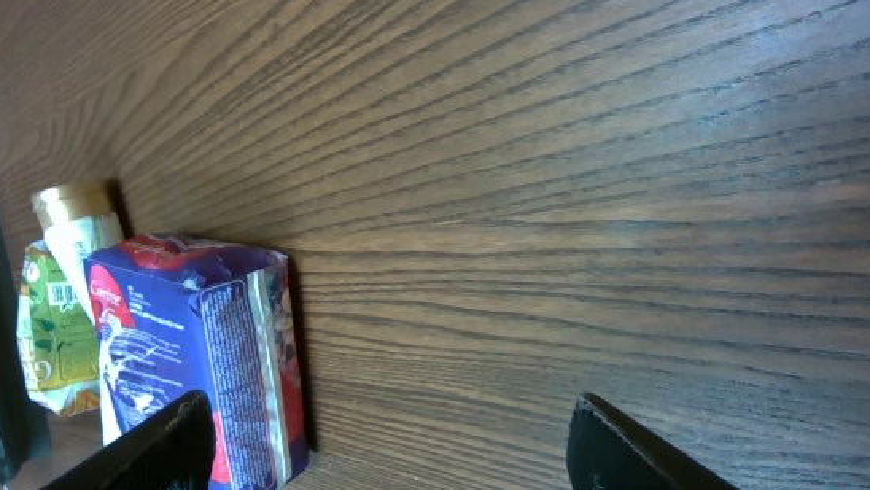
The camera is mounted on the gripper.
> Quick one: lateral offset from the jaws to the packet at (59, 347)? Don't use digits.
Twenty-six centimetres to the left.
> how far ahead along the gripper direction is the packet at (59, 347)
Don't use digits.
Twenty-five centimetres.
